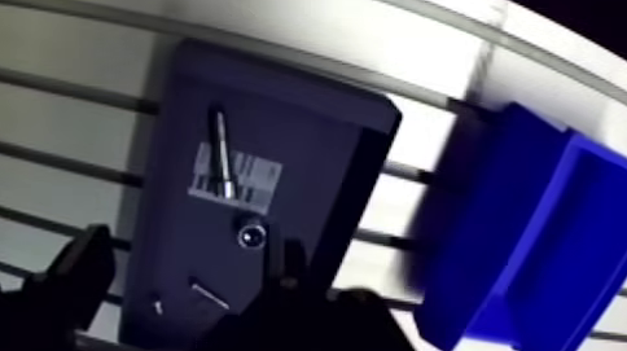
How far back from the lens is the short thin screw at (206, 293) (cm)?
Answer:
32.4
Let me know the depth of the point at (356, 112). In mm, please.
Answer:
261
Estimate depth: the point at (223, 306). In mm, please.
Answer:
331
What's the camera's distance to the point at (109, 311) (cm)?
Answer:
33.8
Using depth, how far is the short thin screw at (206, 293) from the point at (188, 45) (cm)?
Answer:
16.7
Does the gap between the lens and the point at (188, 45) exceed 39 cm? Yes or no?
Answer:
No
